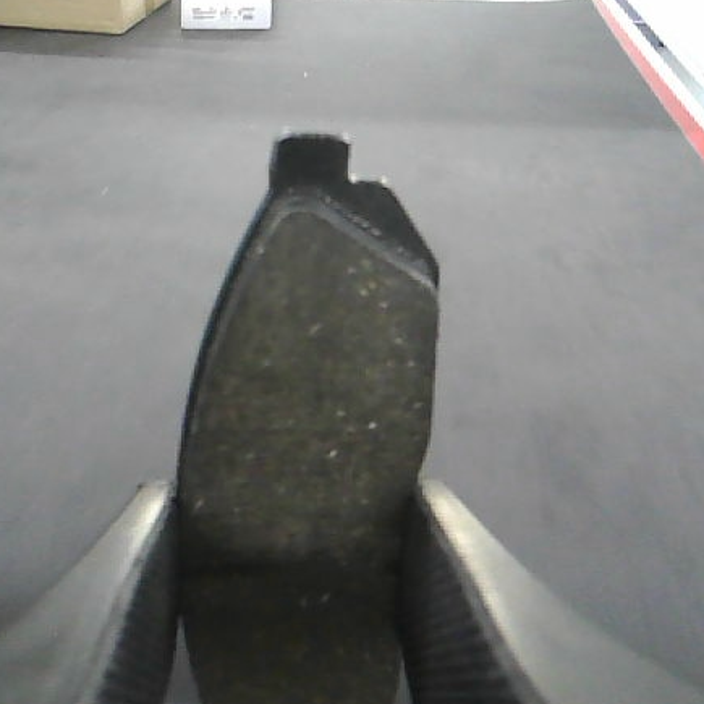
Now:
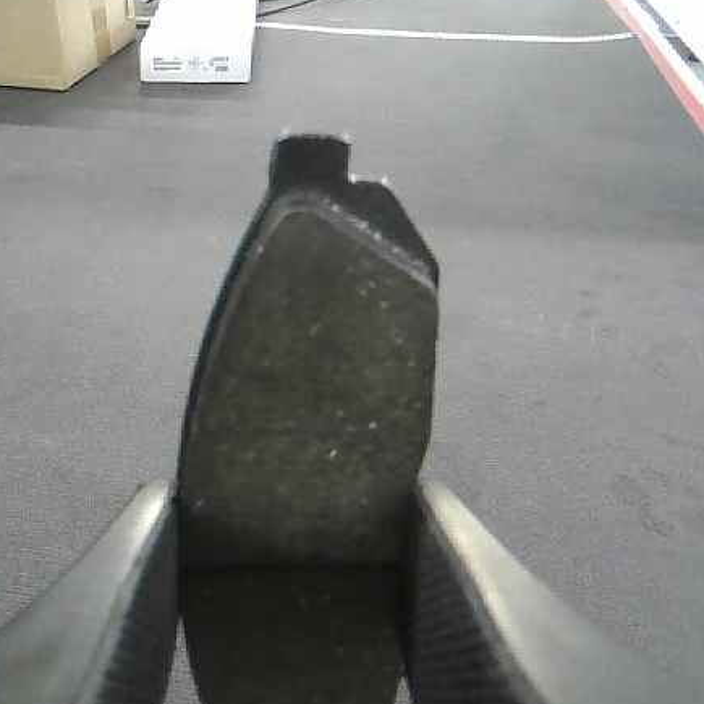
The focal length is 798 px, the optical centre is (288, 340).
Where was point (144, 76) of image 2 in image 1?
[184, 25]
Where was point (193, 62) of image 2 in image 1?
[225, 11]
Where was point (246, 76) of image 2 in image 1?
[267, 25]
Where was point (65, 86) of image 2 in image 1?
[122, 31]
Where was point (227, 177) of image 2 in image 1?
[260, 90]
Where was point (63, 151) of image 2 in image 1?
[129, 74]
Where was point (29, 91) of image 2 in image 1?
[92, 35]
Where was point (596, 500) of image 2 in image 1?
[525, 257]
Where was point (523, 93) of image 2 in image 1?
[493, 36]
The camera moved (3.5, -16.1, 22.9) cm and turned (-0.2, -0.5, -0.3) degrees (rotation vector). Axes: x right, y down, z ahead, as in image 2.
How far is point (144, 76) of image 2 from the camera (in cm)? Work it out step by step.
Match in image 1: (184, 25)
Lens distortion: small
Corrected for the turn = (184, 25) rotated by (0.2, 0.5, 0.3) degrees = (193, 22)
Parallax in y = 22 − 76 = -54 px
Pixels from centre = 22 − 340 = -318 px
Depth = (focal length × move down − pixels from centre × move ahead) ÷ parallax = (798 × (-16.1) − (-318) × 22.9) ÷ (-54) = (-12847.8 − (-7282.2)) ÷ (-54) = -5565.6 ÷ (-54) = 103.1 cm
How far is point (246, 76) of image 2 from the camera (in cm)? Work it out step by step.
Match in image 1: (267, 25)
Lens distortion: small
Corrected for the turn = (267, 25) rotated by (0.2, 0.5, 0.3) degrees = (276, 22)
Parallax in y = 22 − 76 = -54 px
Pixels from centre = 22 − 340 = -318 px
Depth = (focal length × move down − pixels from centre × move ahead) ÷ parallax = (798 × (-16.1) − (-318) × 22.9) ÷ (-54) = (-12847.8 − (-7282.2)) ÷ (-54) = -5565.6 ÷ (-54) = 103.1 cm
